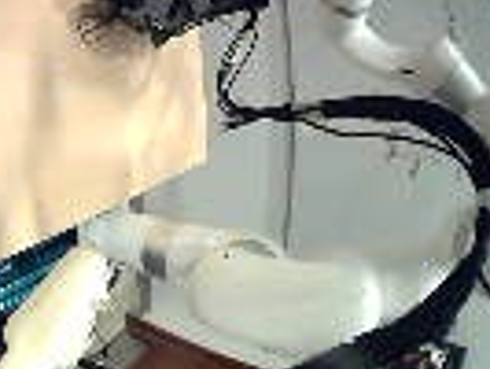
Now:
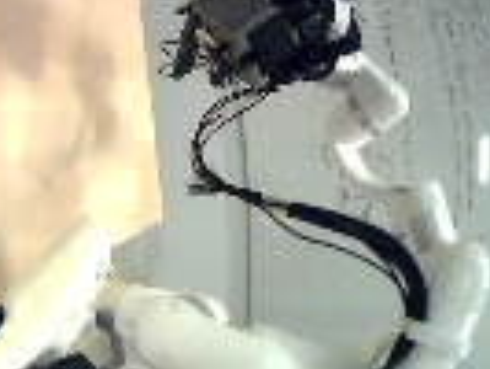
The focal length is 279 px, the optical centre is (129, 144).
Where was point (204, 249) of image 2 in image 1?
[244, 196]
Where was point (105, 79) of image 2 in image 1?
hidden
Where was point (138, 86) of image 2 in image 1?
hidden
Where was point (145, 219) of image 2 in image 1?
[193, 156]
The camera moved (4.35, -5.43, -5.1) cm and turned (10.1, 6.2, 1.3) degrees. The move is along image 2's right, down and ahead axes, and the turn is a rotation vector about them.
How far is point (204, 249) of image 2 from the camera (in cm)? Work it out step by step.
Match in image 1: (244, 196)
Lens distortion: too large to triangulate
Estimated depth ≈ 122.1 cm
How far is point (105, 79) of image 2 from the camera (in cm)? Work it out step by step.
Match in image 1: hidden, so can't triangulate
Estimated depth ≈ 64.3 cm
